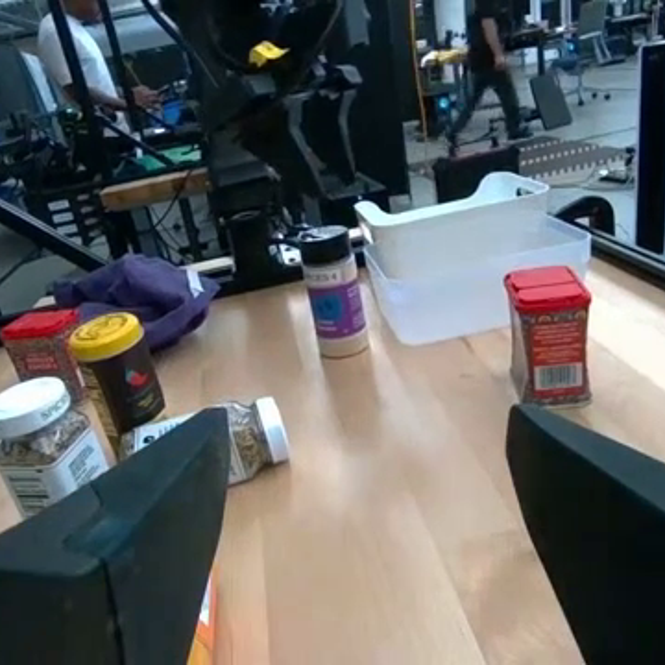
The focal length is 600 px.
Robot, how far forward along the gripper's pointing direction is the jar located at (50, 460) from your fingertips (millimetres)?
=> 194 mm
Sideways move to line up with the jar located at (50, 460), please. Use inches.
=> 6.3 in left
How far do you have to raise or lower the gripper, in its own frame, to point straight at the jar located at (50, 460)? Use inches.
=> 5.3 in down
